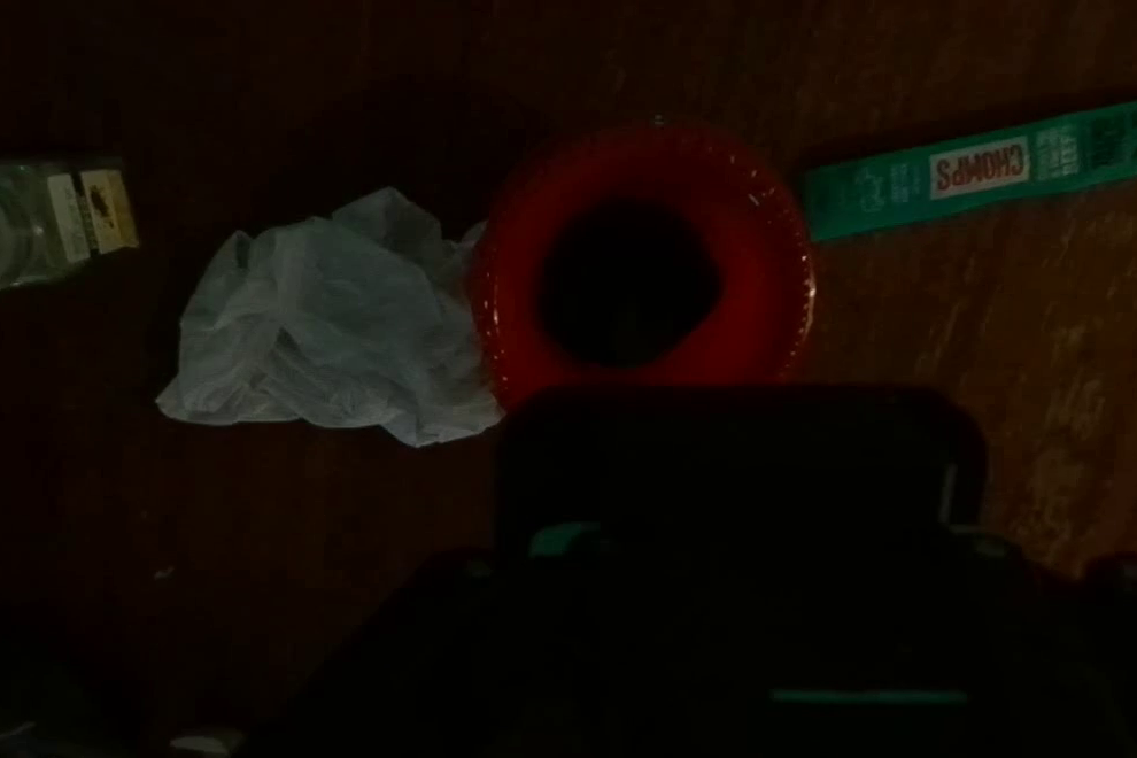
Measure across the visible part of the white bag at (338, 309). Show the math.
Real size ≈ 10.3 cm
Opposite edges: (327, 427), (349, 205)
Apparent size = √((349 - 327)² + (427 - 205)²) = 223 px
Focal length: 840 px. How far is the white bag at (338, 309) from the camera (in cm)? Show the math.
Depth = focal length × real size / apparent size = 840 × 10.3 / 223 = 38.8 cm
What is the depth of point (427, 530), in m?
0.434
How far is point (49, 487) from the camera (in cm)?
40.6
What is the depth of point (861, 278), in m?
0.410
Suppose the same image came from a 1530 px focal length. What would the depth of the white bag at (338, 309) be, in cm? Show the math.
Depth = focal length × real size / apparent size = 1530 × 10.3 / 223 = 70.7 cm
